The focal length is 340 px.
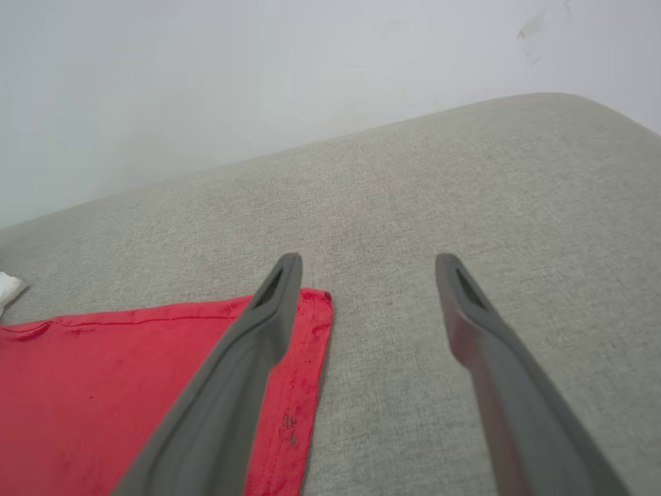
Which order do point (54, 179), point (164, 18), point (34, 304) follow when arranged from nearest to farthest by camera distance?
1. point (34, 304)
2. point (164, 18)
3. point (54, 179)

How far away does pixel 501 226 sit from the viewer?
0.22 meters

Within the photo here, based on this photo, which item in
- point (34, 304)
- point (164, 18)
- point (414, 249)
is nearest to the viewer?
point (414, 249)

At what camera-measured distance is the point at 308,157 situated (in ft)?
1.23

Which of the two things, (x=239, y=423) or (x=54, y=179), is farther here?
(x=54, y=179)

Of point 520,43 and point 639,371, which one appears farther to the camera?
point 520,43

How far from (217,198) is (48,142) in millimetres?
426

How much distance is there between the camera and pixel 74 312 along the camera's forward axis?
10.57 inches

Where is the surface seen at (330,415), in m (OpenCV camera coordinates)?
(0.000, 0.082, 0.165)

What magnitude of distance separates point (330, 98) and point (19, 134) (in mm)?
498

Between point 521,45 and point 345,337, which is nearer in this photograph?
point 345,337

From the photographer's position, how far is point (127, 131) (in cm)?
56.0

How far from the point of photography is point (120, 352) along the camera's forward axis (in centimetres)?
22.2

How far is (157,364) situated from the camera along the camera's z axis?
20.7 centimetres

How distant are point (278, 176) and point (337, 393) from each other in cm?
24.1

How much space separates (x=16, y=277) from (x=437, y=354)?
1.270 ft

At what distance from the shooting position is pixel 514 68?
1.654 feet

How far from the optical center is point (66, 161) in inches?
23.29

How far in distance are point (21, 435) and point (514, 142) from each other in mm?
412

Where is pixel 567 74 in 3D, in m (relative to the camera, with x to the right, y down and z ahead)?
(0.390, -0.288, 0.509)

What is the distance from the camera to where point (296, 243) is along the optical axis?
0.847 ft

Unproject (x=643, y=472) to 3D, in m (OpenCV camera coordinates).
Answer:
(0.126, 0.092, 0.119)

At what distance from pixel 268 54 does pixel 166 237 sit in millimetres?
331
